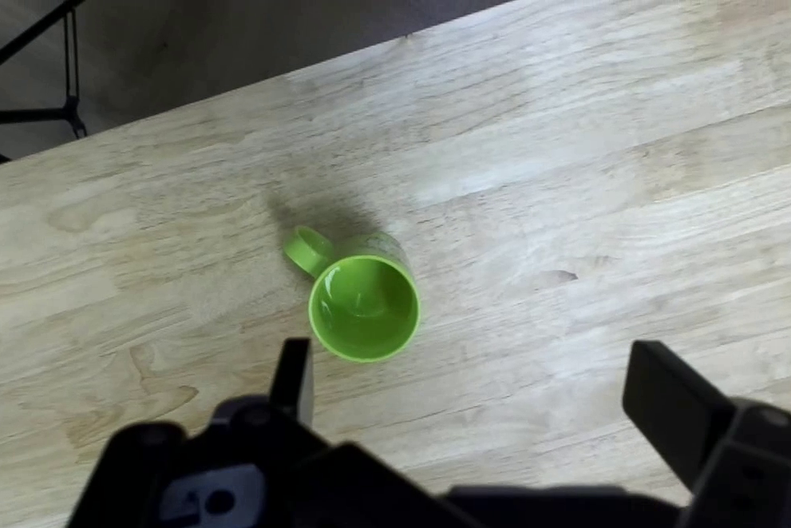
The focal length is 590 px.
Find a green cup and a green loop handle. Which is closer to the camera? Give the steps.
Green cup: at (365, 304), depth ≈ 53.5 cm
Green loop handle: at (308, 248), depth ≈ 44.6 cm
Compare the depths: 44.6 < 53.5
Closer: green loop handle
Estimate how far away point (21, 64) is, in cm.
112.9
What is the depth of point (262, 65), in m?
1.128
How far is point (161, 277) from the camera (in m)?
0.533
